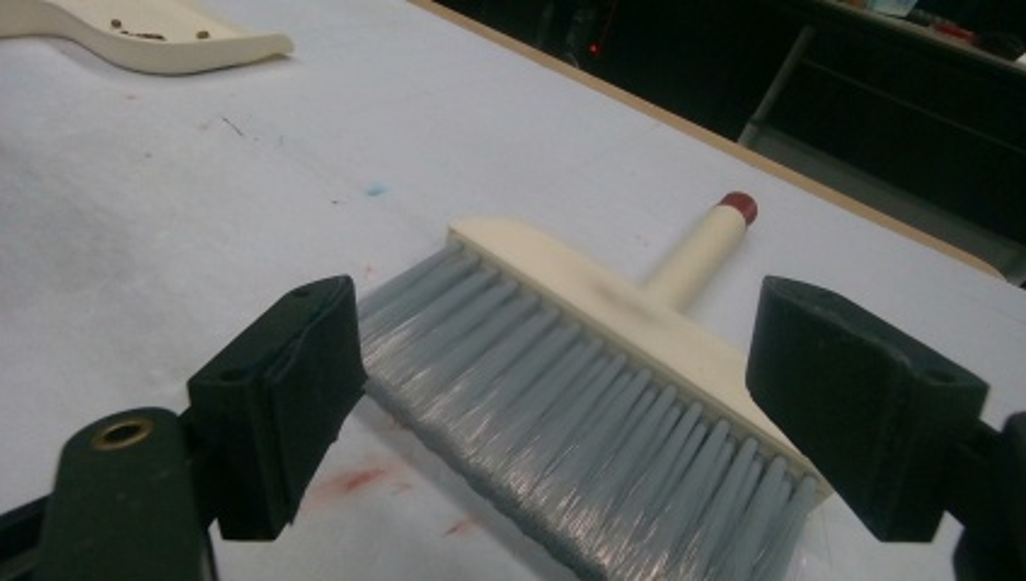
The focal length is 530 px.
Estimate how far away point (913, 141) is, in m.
1.331
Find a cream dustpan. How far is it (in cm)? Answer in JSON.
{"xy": [134, 42], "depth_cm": 27.4}
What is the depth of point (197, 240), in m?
0.201
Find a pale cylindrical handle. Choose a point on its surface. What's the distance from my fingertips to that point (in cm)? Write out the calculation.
Where the fingertips would meet: at (553, 320), depth ~ 11.2 cm
Pale cylindrical handle: at (686, 272), depth ~ 23.4 cm
Forward = object depth - fingertip depth = 23.4 - 11.2 = 12.2 cm
Right of the fingertips ~ 6.9 cm
Down from the fingertips ~ -1.4 cm
Distance = sqrt(forward**2 + right**2 + down**2) = sqrt(12.2**2 + 6.9**2 + (-1.4)**2) = 14.1 cm
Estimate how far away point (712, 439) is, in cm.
16.1
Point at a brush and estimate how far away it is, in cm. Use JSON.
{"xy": [552, 381], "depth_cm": 17.0}
